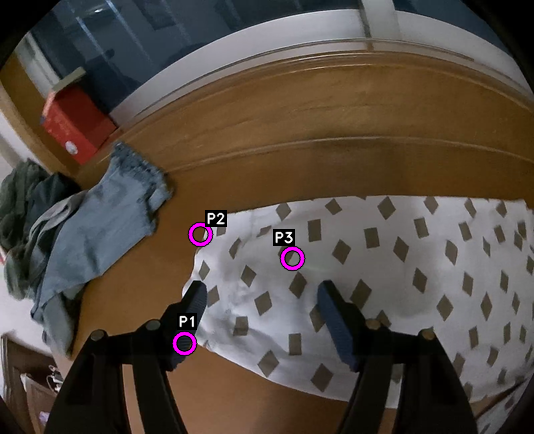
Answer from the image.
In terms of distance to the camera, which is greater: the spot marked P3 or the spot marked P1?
The spot marked P3.

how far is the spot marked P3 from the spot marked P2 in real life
Around 9.5 cm.

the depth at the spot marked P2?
Around 18.8 cm.

